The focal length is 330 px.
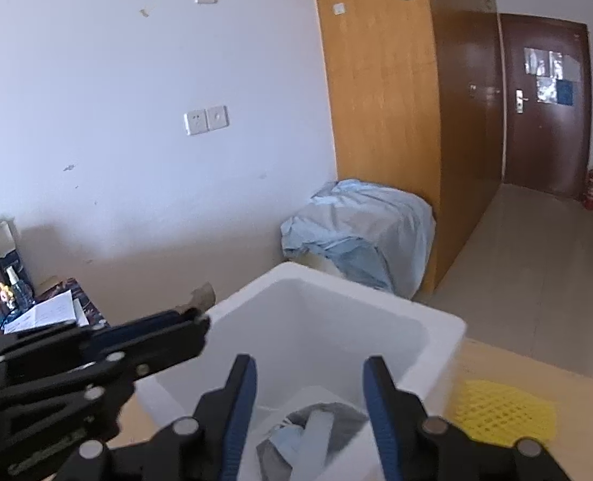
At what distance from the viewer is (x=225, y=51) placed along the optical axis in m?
1.117

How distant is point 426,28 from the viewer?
1.135 metres

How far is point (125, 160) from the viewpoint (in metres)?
0.944

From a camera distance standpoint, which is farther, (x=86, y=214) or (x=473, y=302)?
(x=473, y=302)

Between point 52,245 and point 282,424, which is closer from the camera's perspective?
point 282,424

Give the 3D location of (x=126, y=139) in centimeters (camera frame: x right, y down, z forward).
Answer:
(-54.6, -33.9, 92.9)

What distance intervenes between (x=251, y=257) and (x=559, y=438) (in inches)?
52.01

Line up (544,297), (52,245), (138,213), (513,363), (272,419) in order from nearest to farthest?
(272,419), (513,363), (52,245), (138,213), (544,297)

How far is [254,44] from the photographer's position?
3.950 feet

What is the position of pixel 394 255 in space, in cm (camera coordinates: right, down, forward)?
(39.9, 5.7, 130.4)

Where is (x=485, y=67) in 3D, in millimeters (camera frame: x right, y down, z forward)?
(1437, -1404, 2008)

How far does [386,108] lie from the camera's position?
144.6cm

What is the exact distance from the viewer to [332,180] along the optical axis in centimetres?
177.9

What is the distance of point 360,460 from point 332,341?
0.506 ft

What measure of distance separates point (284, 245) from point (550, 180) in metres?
3.302

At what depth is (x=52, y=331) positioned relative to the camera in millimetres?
141

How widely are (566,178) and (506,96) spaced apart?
1.127m

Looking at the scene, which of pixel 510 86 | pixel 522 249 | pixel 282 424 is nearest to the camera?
pixel 282 424

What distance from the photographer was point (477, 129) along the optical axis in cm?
188.9

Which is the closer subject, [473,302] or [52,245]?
[52,245]

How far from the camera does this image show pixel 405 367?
0.224 m

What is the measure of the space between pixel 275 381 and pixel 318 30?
169.2 cm

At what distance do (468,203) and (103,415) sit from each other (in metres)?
2.268
